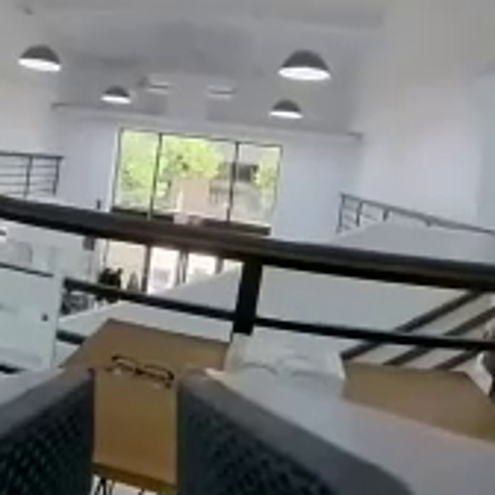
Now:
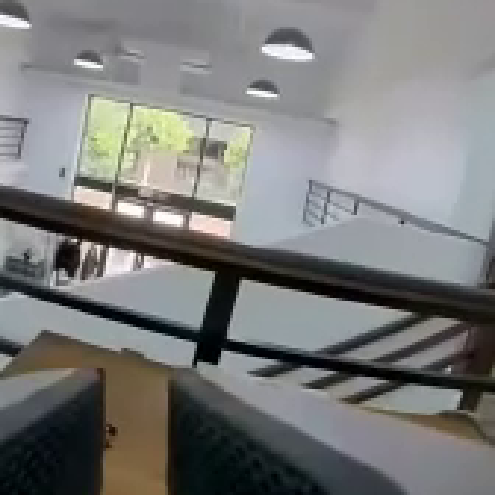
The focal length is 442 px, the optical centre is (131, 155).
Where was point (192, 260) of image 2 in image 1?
[219, 253]
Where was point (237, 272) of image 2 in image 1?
[259, 260]
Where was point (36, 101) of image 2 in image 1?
[69, 138]
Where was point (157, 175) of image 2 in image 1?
[191, 201]
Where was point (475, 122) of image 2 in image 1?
[486, 123]
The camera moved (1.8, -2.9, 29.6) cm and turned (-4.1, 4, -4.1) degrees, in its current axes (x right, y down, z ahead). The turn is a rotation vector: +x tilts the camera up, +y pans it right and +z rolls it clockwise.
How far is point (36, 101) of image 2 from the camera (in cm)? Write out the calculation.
Match in image 1: (69, 138)
Lens distortion: small
Without the rotation = (69, 138) rotated by (4.1, -4, 4.1) degrees = (39, 100)
Shift in x = 39 − 36 = 3 px, too small to triangulate
Estimated depth ≈ 790.9 cm
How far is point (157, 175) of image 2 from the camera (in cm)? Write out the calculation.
Match in image 1: (191, 201)
Lens distortion: small
Without the rotation = (191, 201) rotated by (4.1, -4, 4.1) degrees = (157, 172)
Shift in y = 172 − 175 = -3 px, too small to triangulate
Estimated depth ≈ 779.1 cm
